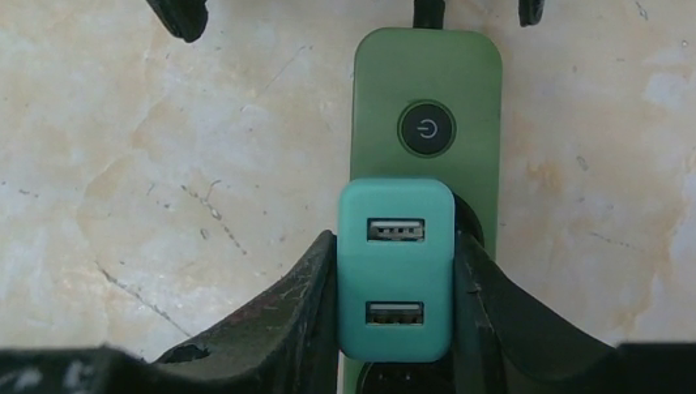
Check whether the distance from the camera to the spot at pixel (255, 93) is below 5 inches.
No.
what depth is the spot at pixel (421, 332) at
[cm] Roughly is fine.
Roughly 12 centimetres.
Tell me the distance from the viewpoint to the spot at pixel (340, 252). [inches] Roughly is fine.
Roughly 5 inches.
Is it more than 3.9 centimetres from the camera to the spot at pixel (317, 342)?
Yes.
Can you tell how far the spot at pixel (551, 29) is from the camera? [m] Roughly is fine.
Roughly 0.20 metres.
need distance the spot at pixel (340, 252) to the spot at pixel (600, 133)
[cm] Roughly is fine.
Roughly 12 centimetres.
